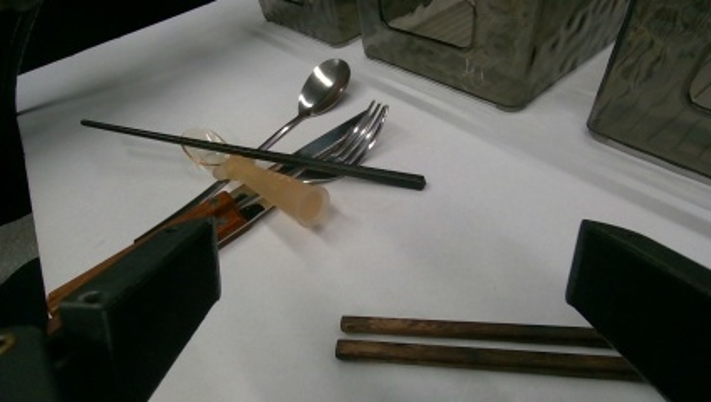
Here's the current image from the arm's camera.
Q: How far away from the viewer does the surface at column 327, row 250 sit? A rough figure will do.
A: 0.18 m
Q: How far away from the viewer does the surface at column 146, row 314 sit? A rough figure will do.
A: 0.06 m
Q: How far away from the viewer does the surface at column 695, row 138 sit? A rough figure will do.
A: 0.16 m
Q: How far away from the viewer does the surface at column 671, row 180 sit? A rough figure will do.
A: 0.17 m
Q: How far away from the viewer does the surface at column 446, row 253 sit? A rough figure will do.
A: 0.16 m
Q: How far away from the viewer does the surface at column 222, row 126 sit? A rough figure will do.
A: 0.27 m
